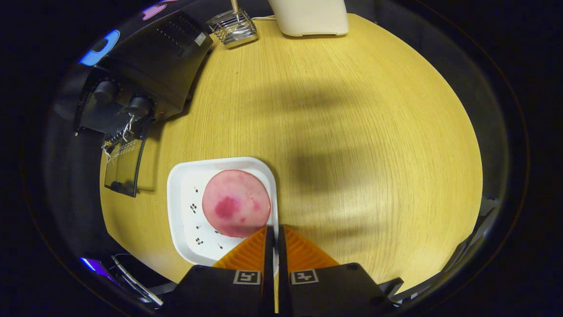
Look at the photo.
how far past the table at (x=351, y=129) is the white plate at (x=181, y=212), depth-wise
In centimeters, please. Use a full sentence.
Seen from the camera, the white plate at (x=181, y=212) lies further off than the table at (x=351, y=129) by about 3.3 cm.

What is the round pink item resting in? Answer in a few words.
A white tray.

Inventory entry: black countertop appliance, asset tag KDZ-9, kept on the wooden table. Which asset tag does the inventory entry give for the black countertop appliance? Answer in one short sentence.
The asset tag is KDZ-9.

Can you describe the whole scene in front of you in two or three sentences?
A light wooden table fills most of the view, with a round pink item in a white tray close to my orange-and-black gripper. A black appliance that looks like a toaster oven, with its door open, stands on the left. A wire holder and a white object are at the far edge of the table.

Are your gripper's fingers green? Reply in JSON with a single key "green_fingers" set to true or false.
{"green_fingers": false}

